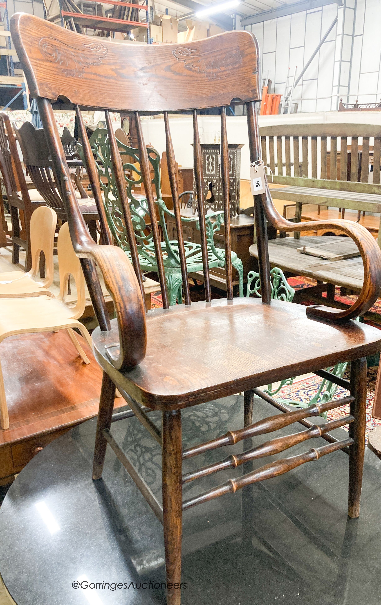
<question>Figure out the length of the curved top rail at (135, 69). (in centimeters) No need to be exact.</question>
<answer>Maybe 55 cm.</answer>
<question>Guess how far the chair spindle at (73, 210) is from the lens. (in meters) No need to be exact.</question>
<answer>About 1.27 m from the camera.</answer>
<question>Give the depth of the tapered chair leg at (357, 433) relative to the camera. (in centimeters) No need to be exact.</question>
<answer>Approximately 128 cm.</answer>
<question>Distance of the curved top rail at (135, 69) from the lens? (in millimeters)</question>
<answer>The depth is 1458 mm.</answer>
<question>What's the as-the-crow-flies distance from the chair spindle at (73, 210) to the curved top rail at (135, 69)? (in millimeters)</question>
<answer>413 mm</answer>
